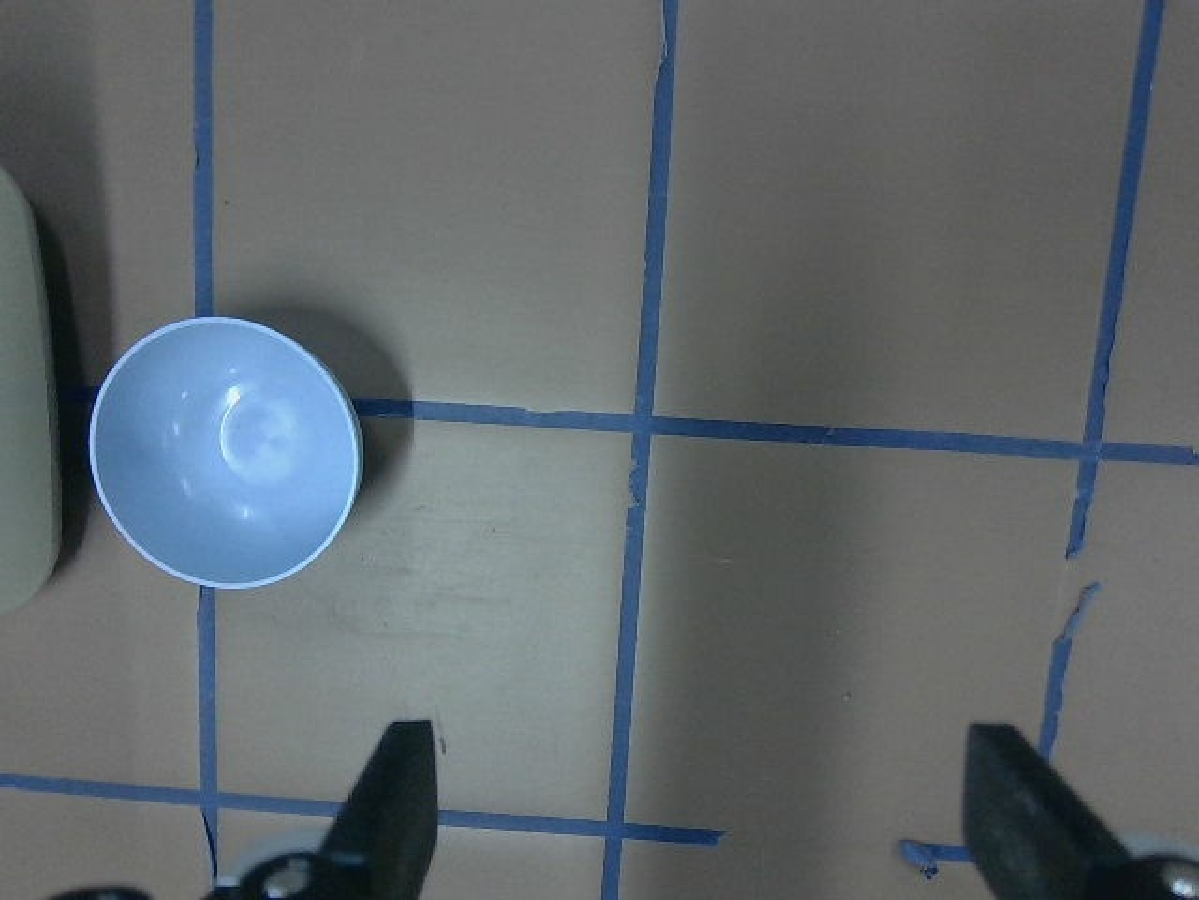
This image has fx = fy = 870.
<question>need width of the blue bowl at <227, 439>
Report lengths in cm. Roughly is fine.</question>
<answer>14 cm</answer>
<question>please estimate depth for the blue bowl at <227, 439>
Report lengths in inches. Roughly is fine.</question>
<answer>19 in</answer>
